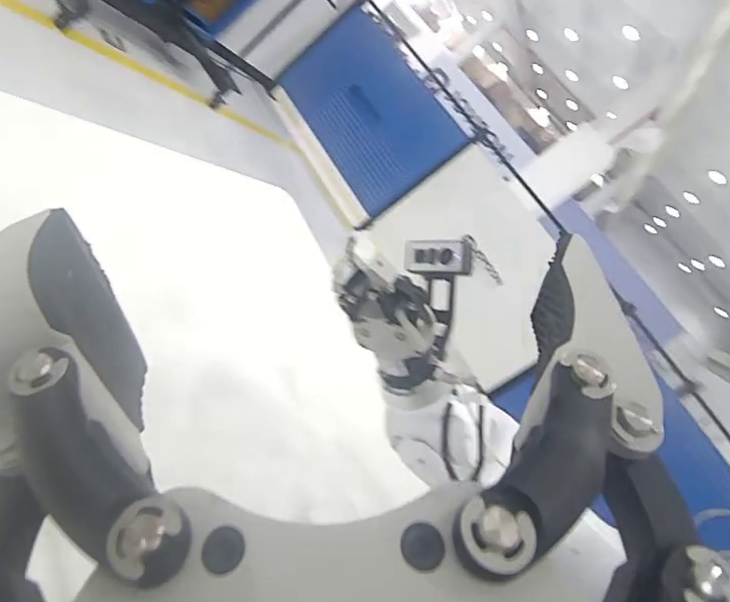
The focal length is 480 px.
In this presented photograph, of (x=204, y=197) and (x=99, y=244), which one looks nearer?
(x=99, y=244)

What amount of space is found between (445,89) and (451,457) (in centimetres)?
326.9

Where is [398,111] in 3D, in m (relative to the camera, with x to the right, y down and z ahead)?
(0.252, -1.399, 3.414)

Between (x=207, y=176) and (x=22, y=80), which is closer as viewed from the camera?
(x=207, y=176)

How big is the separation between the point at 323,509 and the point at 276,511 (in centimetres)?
7.9

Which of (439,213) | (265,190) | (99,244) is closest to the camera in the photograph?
(99,244)

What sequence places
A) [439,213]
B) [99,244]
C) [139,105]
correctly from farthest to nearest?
[439,213], [139,105], [99,244]

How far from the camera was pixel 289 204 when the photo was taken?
951 millimetres

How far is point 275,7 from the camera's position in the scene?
10.202 feet

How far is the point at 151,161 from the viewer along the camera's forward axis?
61.1cm

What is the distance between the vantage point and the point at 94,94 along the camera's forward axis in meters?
1.774

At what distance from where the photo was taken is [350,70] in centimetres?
351.9

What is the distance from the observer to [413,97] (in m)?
3.365

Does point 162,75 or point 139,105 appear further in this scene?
point 162,75

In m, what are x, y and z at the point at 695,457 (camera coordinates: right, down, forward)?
(1.884, 0.889, 2.896)

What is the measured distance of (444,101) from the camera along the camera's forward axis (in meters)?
3.291

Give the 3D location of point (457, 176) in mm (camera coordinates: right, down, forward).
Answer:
(648, -865, 3298)

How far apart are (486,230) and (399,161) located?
0.809 metres

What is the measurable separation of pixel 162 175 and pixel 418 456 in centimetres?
47.0

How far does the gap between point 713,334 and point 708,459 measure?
4307 millimetres

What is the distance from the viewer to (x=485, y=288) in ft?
10.890

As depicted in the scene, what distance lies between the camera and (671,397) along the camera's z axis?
290.9 cm

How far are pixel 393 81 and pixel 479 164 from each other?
924 mm
